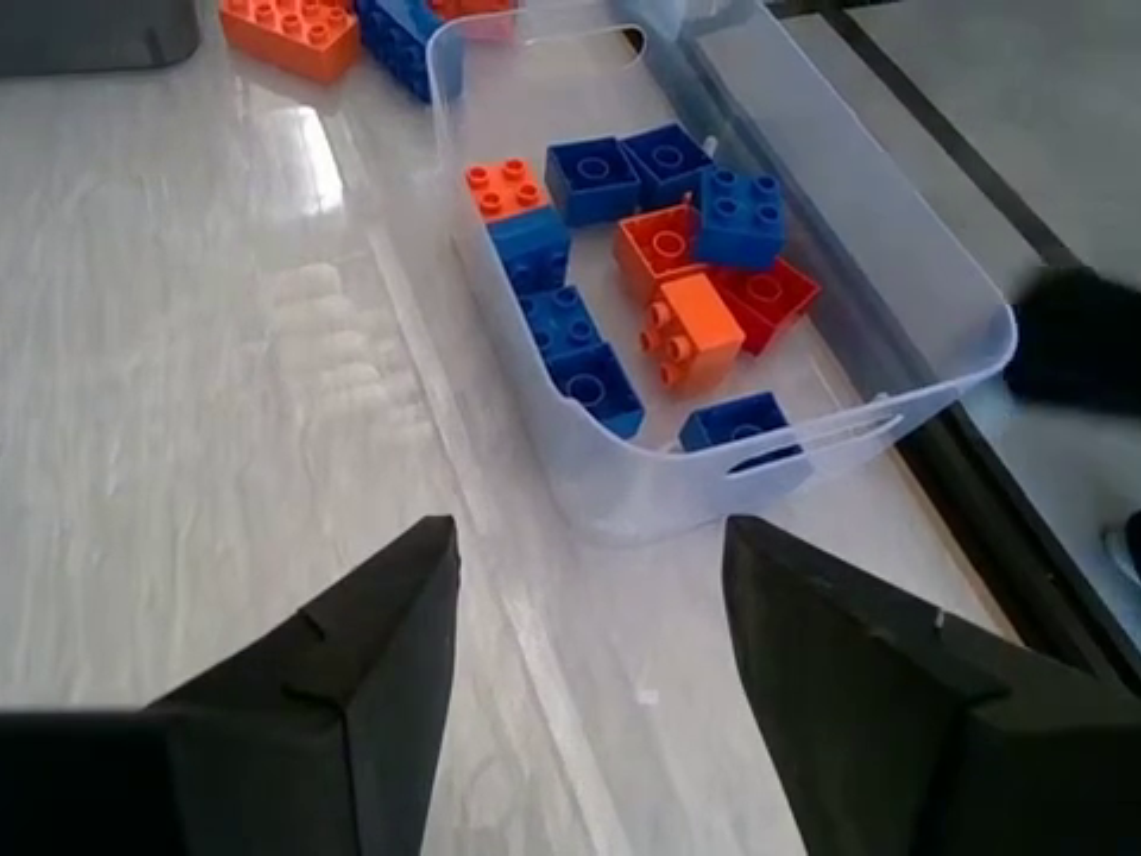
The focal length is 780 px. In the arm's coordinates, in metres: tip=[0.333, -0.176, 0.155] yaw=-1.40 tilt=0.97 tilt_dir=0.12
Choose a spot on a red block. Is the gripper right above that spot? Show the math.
Red block: at (771, 296)
Where the gripper would land: (501, 771)
Error right in the image ≈ 0.103 m
Error up in the image ≈ 0.166 m
Image right, in the arm's axes = (cos(yaw), sin(yaw)) = (cos(-1.40), sin(-1.40)) = (0.170, -0.985)
Image up, in the arm's axes = (-sin(yaw), cos(yaw)) = (0.985, 0.170)
Move = error right × image right + error up × image up = 0.103 × (0.170, -0.985) + 0.166 × (0.985, 0.170) = (0.181, -0.073) m
New position = tip + move = (0.333, -0.176) + (0.181, -0.073) = (0.514, -0.249) m
Distance to move = √(0.181² + (-0.073)²) = 0.195 m
Lined up (within 0.02 m)? 0.195 ≥ 0.02, so no
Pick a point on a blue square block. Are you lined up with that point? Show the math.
Blue square block: at (590, 174)
Where the gripper would land: (501, 771)
Error right in the image ≈ 0.036 m
Error up in the image ≈ 0.230 m
Image right, in the arm's axes = (cos(yaw), sin(yaw)) = (cos(-1.40), sin(-1.40)) = (0.170, -0.985)
Image up, in the arm's axes = (-sin(yaw), cos(yaw)) = (0.985, 0.170)
Move = error right × image right + error up × image up = 0.036 × (0.170, -0.985) + 0.230 × (0.985, 0.170) = (0.233, 0.004) m
New position = tip + move = (0.333, -0.176) + (0.233, 0.004) = (0.566, -0.172) m
Distance to move = √(0.233² + 0.004²) = 0.233 m
Lined up (within 0.02 m)? 0.233 ≥ 0.02, so no
